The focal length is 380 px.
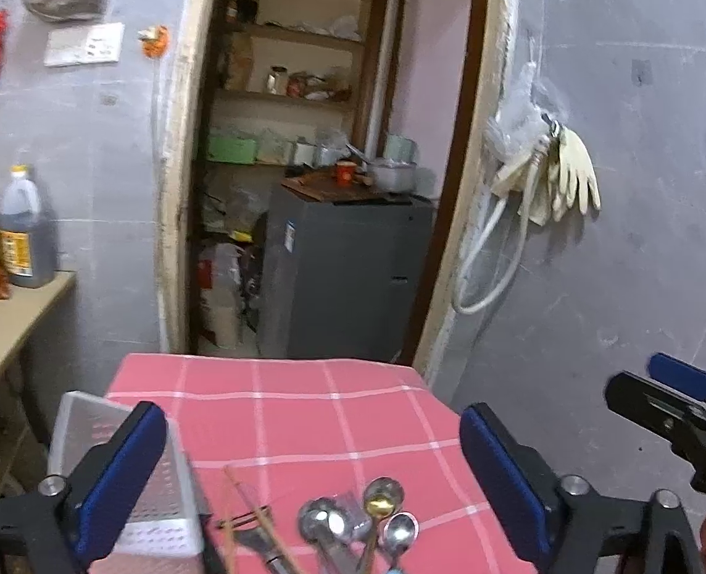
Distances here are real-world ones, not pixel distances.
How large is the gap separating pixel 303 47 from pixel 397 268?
1.40m

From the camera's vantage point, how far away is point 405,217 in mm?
1311

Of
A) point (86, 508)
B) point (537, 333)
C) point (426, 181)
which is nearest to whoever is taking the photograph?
point (86, 508)

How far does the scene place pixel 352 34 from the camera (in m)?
1.75

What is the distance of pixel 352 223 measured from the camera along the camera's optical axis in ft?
4.07

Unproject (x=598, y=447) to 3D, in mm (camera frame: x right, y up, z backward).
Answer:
(524, -322, -619)

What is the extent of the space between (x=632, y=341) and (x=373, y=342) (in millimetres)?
1002

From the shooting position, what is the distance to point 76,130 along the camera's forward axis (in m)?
0.57

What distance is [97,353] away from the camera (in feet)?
2.54

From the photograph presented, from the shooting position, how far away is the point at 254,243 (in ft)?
6.08

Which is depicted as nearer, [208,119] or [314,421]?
[314,421]

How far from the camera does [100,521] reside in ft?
0.19

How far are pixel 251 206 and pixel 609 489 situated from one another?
6.429 feet

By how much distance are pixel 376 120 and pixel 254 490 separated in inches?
75.20

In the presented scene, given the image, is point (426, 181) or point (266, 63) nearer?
point (426, 181)

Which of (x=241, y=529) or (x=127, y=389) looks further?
(x=127, y=389)

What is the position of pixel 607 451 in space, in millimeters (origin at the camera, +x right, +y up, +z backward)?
(532, -324, -594)

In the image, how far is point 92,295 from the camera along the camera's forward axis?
72.0 centimetres

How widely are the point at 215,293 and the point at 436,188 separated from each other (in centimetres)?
109.1

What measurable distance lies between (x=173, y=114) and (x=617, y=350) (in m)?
1.00

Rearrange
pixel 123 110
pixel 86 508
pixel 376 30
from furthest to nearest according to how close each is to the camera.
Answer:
pixel 376 30, pixel 123 110, pixel 86 508

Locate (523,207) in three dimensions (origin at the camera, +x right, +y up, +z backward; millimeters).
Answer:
(386, 180, -785)

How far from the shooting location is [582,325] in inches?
28.11
